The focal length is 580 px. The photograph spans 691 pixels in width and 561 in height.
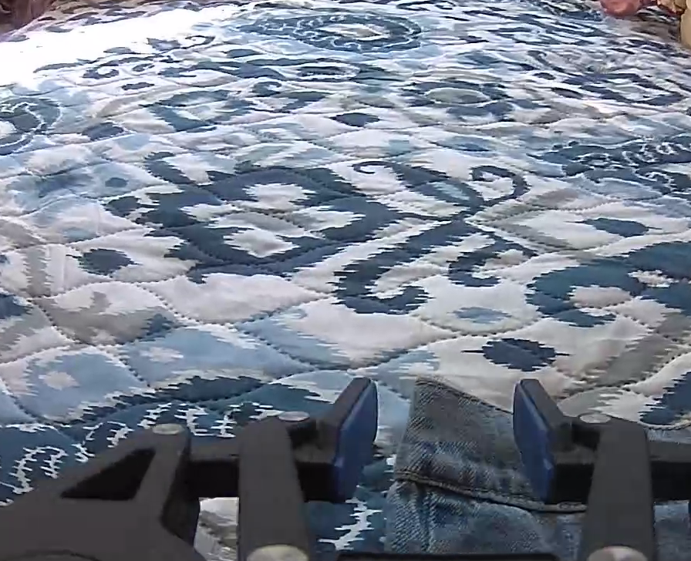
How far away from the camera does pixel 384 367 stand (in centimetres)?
22.7

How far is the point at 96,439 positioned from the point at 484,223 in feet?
0.74

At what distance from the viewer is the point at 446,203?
32.2 centimetres

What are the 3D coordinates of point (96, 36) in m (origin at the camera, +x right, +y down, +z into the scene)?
(-0.314, -0.286, 0.607)

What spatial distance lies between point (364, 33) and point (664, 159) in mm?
356

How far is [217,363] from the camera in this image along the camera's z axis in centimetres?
23.1

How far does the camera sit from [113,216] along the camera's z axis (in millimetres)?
317

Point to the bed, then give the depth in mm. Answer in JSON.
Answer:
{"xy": [369, 149], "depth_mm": 376}

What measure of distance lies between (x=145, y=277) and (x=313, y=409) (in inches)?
4.72

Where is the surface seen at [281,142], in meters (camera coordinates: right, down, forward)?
(-0.046, -0.094, 0.385)

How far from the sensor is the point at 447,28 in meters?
0.63

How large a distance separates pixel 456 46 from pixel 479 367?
1.492ft

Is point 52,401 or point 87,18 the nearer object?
point 52,401

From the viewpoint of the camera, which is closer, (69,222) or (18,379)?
(18,379)

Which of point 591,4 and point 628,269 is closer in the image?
point 628,269

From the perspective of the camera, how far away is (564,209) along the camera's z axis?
0.33 metres

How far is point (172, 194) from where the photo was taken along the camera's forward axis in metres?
0.33

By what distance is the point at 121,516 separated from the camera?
6.8 centimetres
